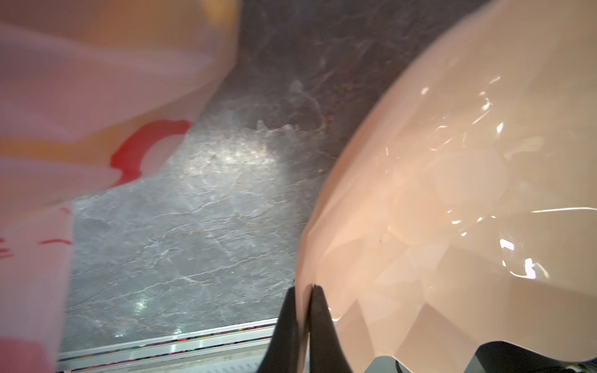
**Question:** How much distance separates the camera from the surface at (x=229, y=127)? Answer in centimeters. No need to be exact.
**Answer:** 10 cm.

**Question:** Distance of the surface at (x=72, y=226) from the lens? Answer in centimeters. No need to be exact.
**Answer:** 13 cm.

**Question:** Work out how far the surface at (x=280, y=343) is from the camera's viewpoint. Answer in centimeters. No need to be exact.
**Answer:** 6 cm.

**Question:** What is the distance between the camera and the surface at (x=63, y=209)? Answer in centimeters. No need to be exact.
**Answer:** 12 cm.

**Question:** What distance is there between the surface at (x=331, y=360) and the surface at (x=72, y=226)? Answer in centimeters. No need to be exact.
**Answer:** 17 cm.

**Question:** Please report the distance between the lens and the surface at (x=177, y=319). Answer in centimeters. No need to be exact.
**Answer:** 20 cm.

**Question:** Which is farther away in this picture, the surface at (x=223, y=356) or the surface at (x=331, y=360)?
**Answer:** The surface at (x=223, y=356).

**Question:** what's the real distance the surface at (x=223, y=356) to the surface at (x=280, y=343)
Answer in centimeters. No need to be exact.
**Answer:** 28 cm.

